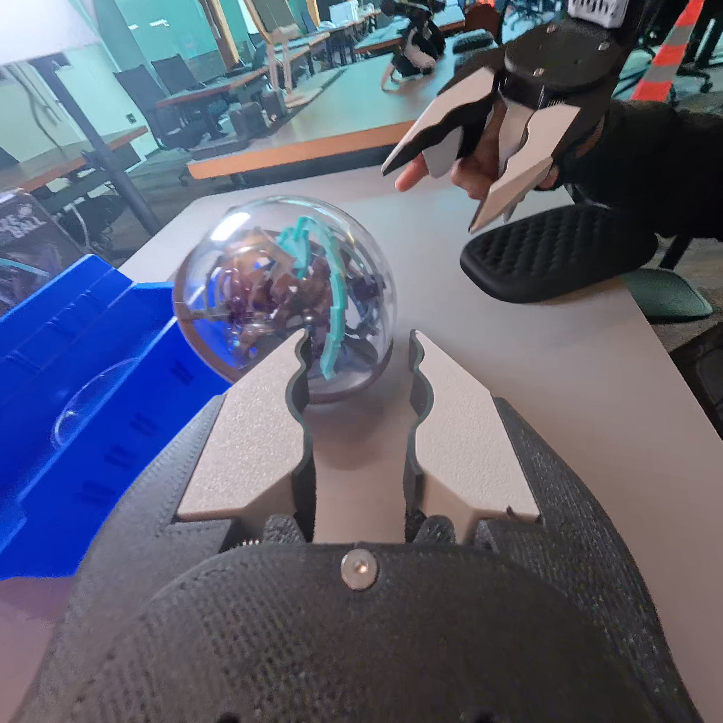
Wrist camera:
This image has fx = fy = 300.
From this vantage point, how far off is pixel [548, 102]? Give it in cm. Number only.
21.1
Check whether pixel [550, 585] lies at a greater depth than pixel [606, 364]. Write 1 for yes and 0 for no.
0
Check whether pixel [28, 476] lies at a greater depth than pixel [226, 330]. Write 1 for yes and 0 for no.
1
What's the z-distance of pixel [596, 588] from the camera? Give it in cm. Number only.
5.2
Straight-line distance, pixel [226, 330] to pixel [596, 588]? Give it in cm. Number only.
18.0
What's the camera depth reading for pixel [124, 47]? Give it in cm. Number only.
430.7
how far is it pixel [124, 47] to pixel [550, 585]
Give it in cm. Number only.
705.9
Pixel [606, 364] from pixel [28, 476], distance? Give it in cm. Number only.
53.0
